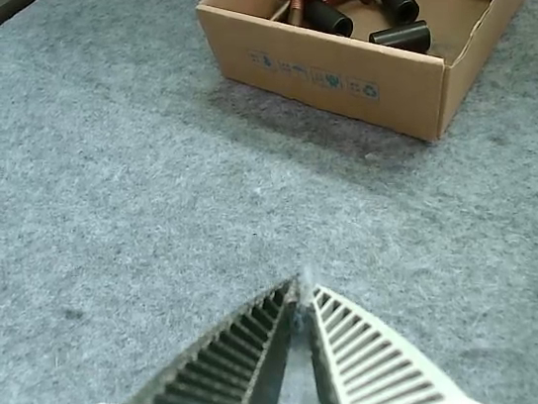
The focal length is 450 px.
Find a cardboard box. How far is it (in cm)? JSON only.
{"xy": [409, 93], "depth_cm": 21.8}
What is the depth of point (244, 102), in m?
0.282
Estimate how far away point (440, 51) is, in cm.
27.9
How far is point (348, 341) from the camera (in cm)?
10.8
